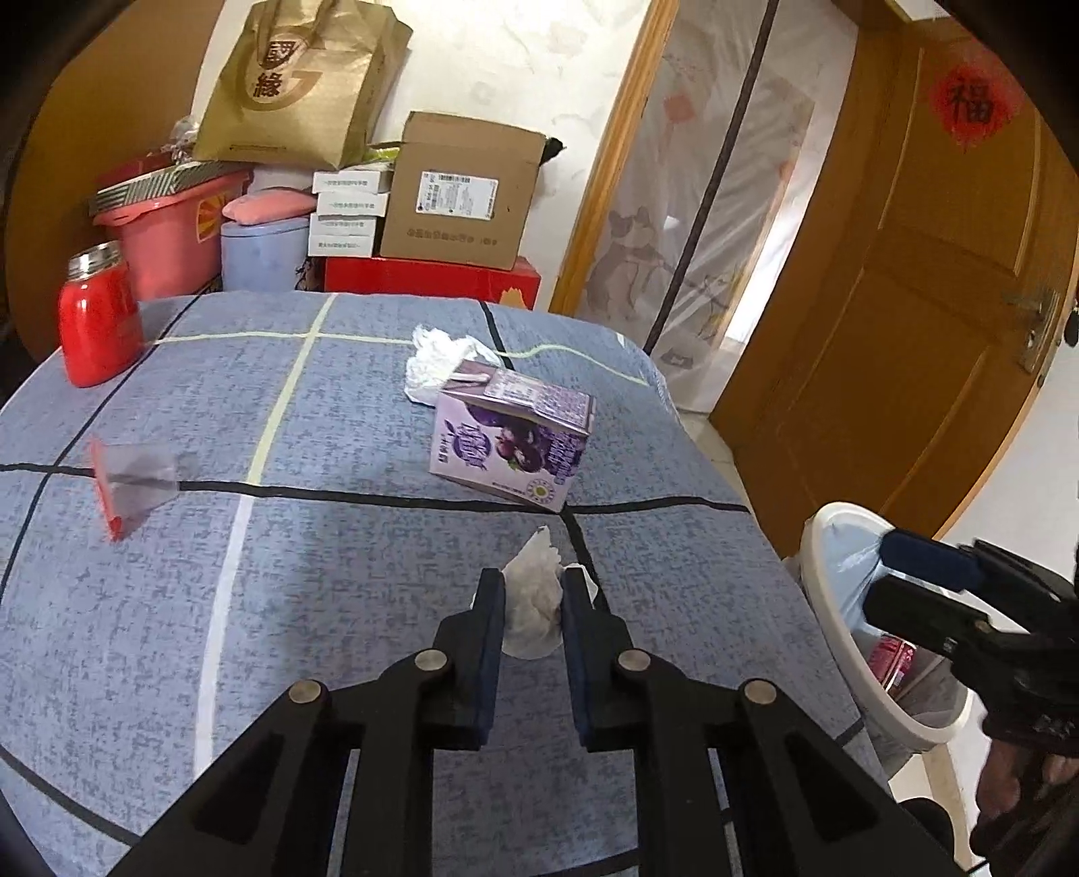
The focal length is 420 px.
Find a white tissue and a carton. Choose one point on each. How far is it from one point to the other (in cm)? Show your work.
White tissue: pixel (533, 591), depth ≈ 12.4 cm
Carton: pixel (511, 434), depth ≈ 18.6 cm
Offset in the image plane ≈ 5.5 cm
Depth offset = 18.6 − 12.4 = 6.2 cm
Straight-line distance = √(offset in the image plane² + depth offset²) = √(5.5² + 6.2²) = 8.3 cm
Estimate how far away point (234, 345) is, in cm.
24.4
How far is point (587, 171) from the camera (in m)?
0.70
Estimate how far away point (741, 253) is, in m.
1.12
